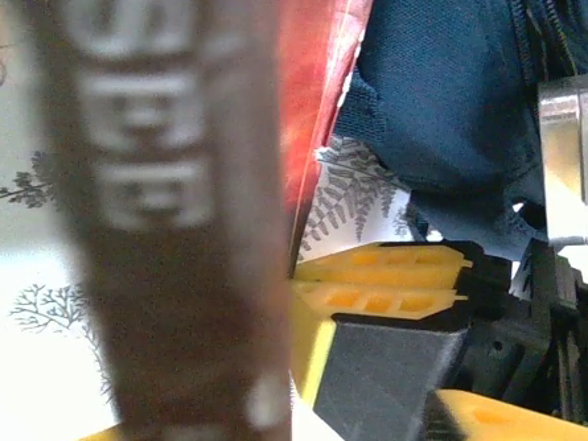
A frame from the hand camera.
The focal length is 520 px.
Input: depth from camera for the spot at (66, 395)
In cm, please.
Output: around 14.7 centimetres
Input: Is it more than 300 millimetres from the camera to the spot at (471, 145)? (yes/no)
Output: no
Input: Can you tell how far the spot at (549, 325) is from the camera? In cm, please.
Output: around 13.5 centimetres
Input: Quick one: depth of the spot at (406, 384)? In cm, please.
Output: around 14.2 centimetres
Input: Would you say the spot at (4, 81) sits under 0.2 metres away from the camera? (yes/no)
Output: yes
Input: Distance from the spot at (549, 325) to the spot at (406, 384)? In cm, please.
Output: around 4.2 centimetres
